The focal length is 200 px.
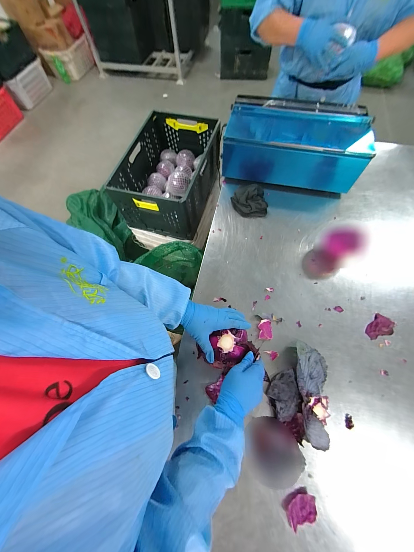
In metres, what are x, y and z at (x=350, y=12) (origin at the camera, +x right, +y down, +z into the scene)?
(0.530, -0.975, 0.744)

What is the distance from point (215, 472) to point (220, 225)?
26.54 inches

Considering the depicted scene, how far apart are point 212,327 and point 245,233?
0.420 metres

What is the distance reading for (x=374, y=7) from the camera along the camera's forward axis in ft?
2.362

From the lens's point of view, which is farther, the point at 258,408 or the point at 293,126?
the point at 293,126

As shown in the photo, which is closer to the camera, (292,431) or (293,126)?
(292,431)

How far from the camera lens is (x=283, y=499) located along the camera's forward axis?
0.460 meters

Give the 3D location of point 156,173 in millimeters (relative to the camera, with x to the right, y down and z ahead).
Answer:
(-309, -633, 1243)

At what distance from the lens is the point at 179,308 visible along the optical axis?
0.420 m

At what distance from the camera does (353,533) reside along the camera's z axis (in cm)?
42.8

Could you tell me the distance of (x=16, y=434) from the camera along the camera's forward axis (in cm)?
14.0

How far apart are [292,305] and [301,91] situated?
1077 millimetres

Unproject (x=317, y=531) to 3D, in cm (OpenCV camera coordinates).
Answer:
(24.1, 55.3, 43.7)

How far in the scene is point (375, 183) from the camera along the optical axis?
83.3 cm

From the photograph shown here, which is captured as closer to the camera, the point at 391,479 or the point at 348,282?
the point at 391,479

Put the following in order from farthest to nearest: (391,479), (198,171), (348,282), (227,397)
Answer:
(198,171) > (348,282) > (391,479) > (227,397)

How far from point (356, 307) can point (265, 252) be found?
1.066ft

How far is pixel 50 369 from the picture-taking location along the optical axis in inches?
6.88

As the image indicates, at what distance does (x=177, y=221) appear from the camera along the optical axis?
3.345 ft

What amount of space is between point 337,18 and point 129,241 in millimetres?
1419

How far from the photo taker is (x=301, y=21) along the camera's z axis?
2.508ft

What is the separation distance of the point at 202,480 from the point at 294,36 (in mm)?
1410

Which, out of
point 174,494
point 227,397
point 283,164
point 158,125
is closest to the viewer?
point 174,494
